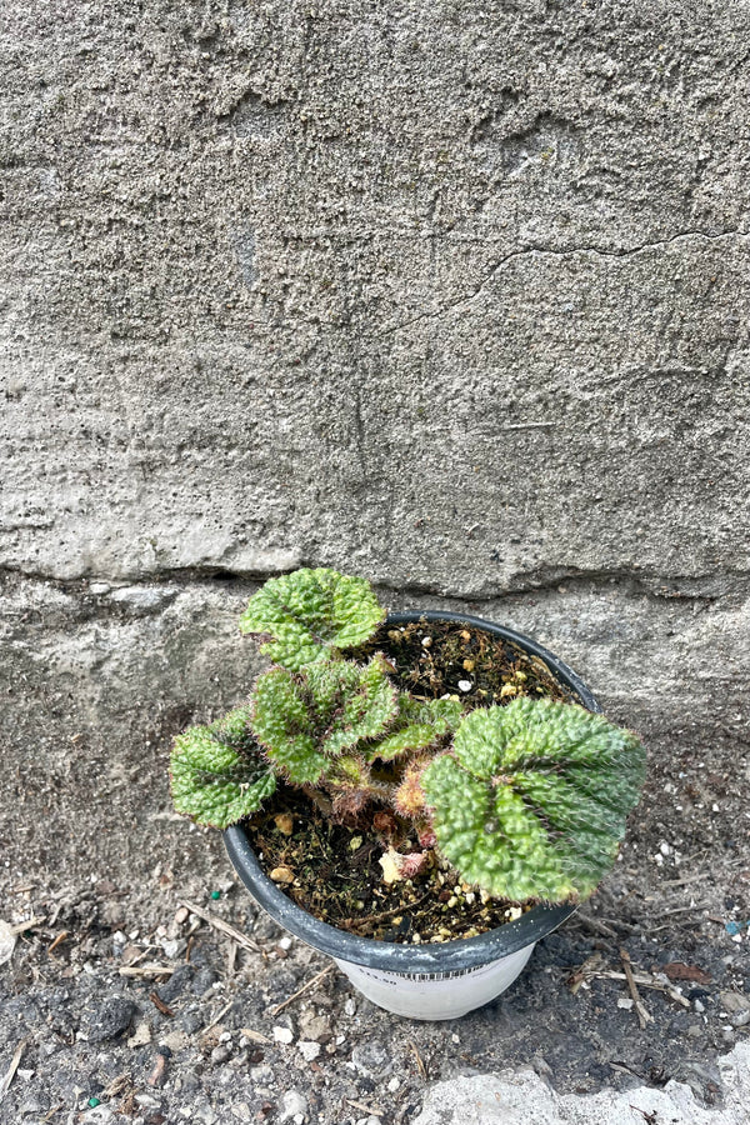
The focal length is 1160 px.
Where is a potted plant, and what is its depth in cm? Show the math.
Position in the image: (411, 789)
Endpoints: (243, 631), (573, 909)
Apparent size = √((573 − 243)² + (909 − 631)²) = 431 px
Physical size ≈ 12.5 cm
Depth = focal length × physical size / apparent size = 1160 × 12.5 / 431 = 33.6 cm
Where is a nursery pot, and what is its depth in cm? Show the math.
Position in the image: (423, 964)
Endpoints: (381, 1005), (535, 641)
Apparent size = √((535 − 381)² + (1005 − 641)²) = 395 px
Physical size ≈ 11.2 cm
Depth = focal length × physical size / apparent size = 1160 × 11.2 / 395 = 32.9 cm
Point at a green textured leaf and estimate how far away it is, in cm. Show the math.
Position in the image: (534, 798)
Endpoints: (436, 835), (644, 755)
Apparent size = √((644 − 436)² + (835 − 755)²) = 223 px
Physical size ≈ 5.7 cm
Depth = focal length × physical size / apparent size = 1160 × 5.7 / 223 = 29.7 cm
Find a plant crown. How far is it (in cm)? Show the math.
Position in the image: (411, 753)
Endpoints: (254, 693), (621, 828)
Apparent size = √((621 − 254)² + (828 − 693)²) = 391 px
Physical size ≈ 11.2 cm
Depth = focal length × physical size / apparent size = 1160 × 11.2 / 391 = 33.2 cm
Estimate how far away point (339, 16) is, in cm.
34.4
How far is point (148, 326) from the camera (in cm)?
38.0
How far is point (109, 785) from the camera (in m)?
0.434
